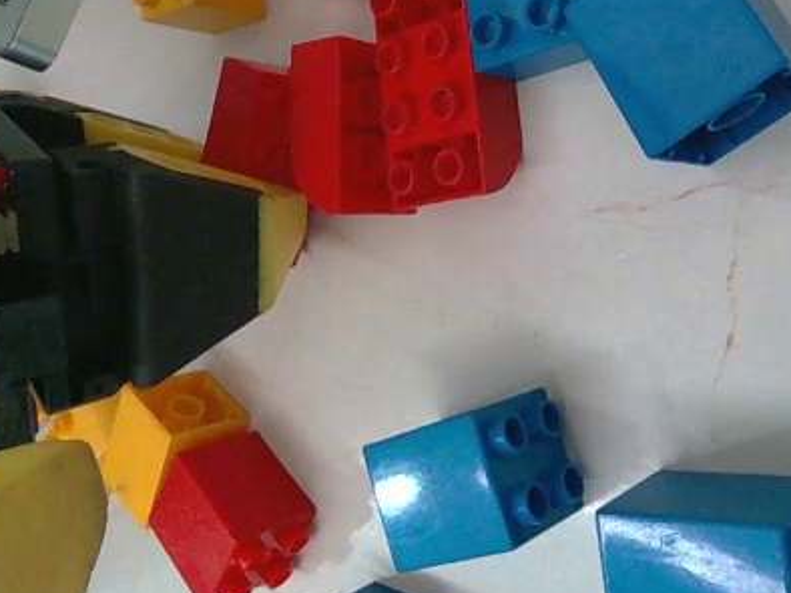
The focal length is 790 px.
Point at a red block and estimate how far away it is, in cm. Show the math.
Location: (233, 517)
Opposite edges: (191, 449), (275, 586)
Span in pixels = sqrt((275 - 191)^2 + (586 - 449)^2) = 161 px
Actual span ≈ 5.1 cm
Depth = focal length * actual span / span in pixels = 790 * 5.1 / 161 = 25.0 cm
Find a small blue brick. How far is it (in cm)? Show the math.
Location: (478, 481)
Opposite edges: (381, 516), (566, 455)
Span in pixels = sqrt((566 - 381)^2 + (516 - 455)^2) = 195 px
Actual span ≈ 4.8 cm
Depth = focal length * actual span / span in pixels = 790 * 4.8 / 195 = 19.4 cm
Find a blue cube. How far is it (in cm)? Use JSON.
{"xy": [701, 65], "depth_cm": 14.7}
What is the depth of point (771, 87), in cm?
16.4
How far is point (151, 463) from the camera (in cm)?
25.9
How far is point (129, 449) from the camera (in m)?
0.267
